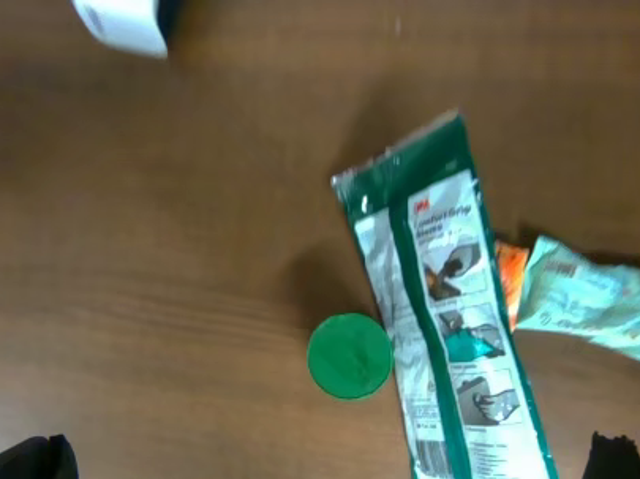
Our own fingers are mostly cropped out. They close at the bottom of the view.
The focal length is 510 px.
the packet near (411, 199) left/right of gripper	right
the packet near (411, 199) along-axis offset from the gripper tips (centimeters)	32.5
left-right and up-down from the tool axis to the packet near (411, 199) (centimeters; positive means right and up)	7.4, -3.7
